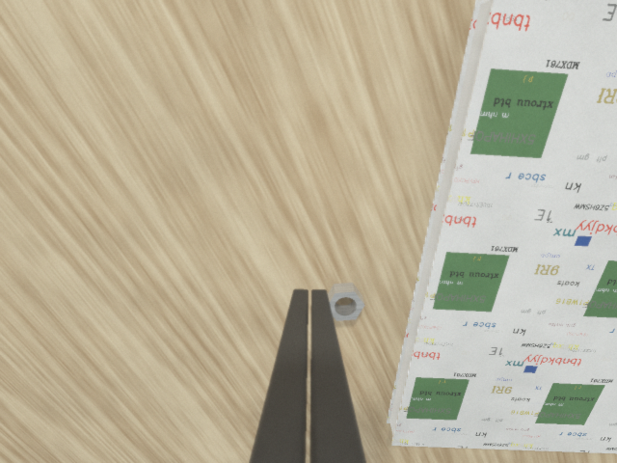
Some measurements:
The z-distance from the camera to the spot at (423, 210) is 15.8 cm.
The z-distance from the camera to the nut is 17.5 cm.
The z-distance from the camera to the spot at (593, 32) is 11.7 cm.
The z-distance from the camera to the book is 14.8 cm.
